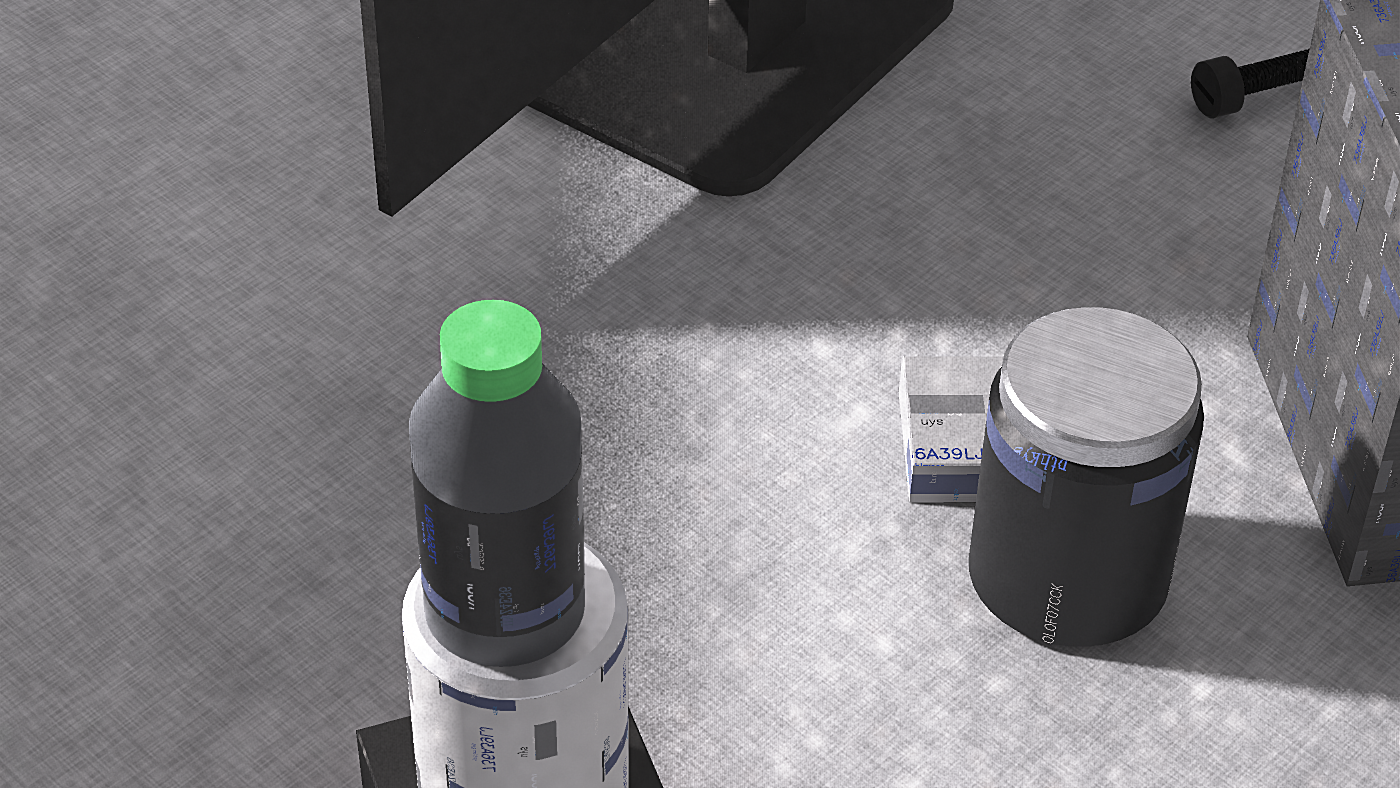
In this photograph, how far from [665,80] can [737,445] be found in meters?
0.256

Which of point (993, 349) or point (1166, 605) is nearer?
point (1166, 605)

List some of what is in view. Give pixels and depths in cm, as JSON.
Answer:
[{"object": "bolt", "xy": [1233, 82], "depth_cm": 143.9}, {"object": "bottle", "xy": [498, 492], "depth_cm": 83.4}]

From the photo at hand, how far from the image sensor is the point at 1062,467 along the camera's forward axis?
1128 millimetres

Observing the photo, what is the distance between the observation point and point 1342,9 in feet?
3.889

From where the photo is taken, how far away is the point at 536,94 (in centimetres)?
134.5

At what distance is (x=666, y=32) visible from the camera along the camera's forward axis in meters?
1.486

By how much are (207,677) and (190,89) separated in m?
0.398

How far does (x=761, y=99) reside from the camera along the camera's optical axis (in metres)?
1.448

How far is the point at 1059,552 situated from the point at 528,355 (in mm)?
403

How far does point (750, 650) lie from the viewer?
120.2cm

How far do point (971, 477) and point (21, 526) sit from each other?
0.426 m

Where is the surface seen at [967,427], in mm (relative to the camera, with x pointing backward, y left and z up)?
(-1262, -121, -15)

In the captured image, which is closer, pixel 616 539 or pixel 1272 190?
pixel 616 539

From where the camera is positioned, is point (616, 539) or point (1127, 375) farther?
point (616, 539)

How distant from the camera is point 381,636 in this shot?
1204 mm

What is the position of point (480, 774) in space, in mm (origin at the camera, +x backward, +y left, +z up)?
(-920, 73, -126)

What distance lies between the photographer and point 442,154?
1297 mm
